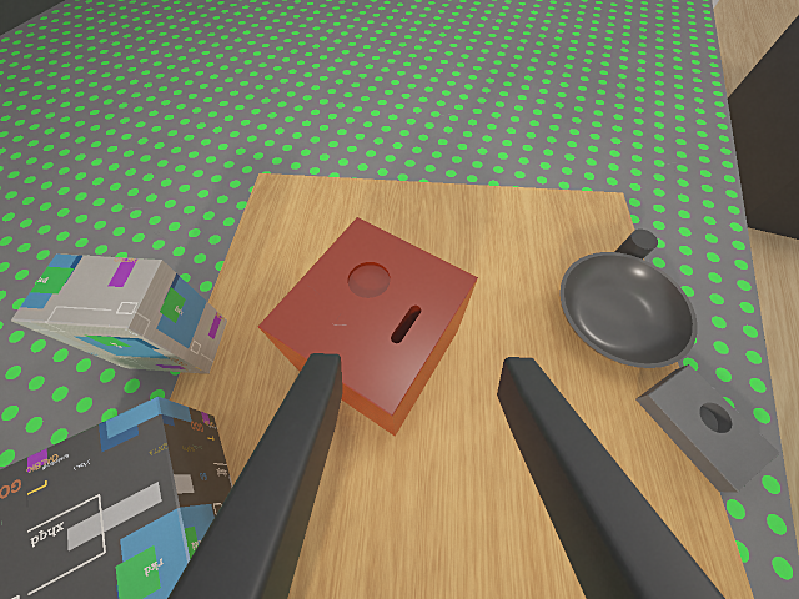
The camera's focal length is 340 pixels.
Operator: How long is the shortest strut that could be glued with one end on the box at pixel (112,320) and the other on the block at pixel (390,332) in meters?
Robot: ~0.061 m
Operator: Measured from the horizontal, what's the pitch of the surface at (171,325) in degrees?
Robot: ~90°
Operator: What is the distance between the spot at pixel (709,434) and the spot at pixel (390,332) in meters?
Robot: ~0.206 m
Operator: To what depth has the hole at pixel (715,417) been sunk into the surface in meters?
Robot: ~0.010 m
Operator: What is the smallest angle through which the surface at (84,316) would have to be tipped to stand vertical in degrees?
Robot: ~90°
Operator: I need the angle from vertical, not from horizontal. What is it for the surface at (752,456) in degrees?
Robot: ~90°
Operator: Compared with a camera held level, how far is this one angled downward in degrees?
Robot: ~62°
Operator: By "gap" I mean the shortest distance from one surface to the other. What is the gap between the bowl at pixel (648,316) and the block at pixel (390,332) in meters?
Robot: ~0.071 m
